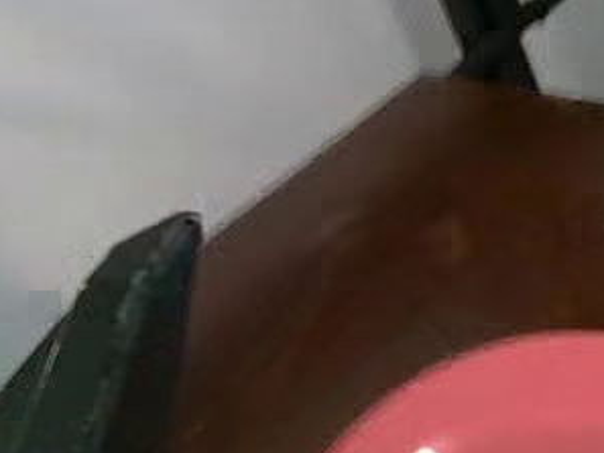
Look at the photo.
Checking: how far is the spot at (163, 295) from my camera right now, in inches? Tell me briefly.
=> The estimated depth of the spot at (163, 295) from the camera is 3.7 inches.
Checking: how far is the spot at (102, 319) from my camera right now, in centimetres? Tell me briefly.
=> Looking through the camera, the spot at (102, 319) is about 8.3 centimetres away.
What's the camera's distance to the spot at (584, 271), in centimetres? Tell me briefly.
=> The camera is separated from the spot at (584, 271) by 39.3 centimetres.
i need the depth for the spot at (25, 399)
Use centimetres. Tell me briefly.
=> Looking through the camera, the spot at (25, 399) is about 7.6 centimetres away.
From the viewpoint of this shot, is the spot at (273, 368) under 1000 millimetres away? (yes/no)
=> yes
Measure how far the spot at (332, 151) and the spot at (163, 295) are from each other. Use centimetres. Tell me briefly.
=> From the spot at (332, 151) to the spot at (163, 295) it is 54.9 centimetres.
